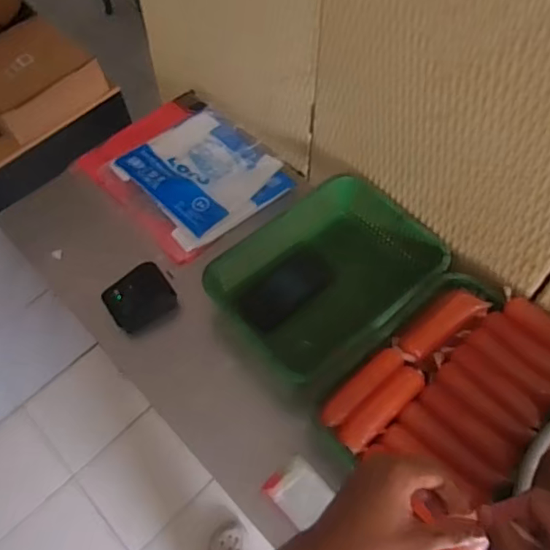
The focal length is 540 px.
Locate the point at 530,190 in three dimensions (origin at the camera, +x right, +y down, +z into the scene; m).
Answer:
(0.333, -0.111, 0.700)

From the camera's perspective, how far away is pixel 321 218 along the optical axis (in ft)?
3.069

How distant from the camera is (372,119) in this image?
89.1cm

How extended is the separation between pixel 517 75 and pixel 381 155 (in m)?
0.319

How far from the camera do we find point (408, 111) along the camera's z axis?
803mm

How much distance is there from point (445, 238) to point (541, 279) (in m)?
0.172

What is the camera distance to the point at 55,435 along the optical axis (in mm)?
1665

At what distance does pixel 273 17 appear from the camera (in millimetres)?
949

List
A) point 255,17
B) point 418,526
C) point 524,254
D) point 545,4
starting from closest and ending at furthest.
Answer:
point 418,526 < point 545,4 < point 524,254 < point 255,17

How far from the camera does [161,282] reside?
3.034ft

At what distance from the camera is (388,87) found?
816 millimetres

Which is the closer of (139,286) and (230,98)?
(139,286)

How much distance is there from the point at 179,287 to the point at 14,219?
1.278 feet

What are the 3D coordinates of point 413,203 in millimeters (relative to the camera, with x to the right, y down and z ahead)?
(236, -122, 918)

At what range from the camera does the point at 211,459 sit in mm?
844

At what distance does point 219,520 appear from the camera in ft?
4.788

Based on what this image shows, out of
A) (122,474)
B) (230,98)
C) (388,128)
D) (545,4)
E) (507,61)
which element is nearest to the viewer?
(545,4)

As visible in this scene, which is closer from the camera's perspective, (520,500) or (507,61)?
(520,500)

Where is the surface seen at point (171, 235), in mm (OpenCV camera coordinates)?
(-193, -73, 1003)

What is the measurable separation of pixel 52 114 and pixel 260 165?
1.891 feet

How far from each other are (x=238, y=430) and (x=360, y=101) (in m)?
0.571

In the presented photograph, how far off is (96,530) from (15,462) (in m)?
0.346

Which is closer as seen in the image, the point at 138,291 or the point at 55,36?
the point at 138,291
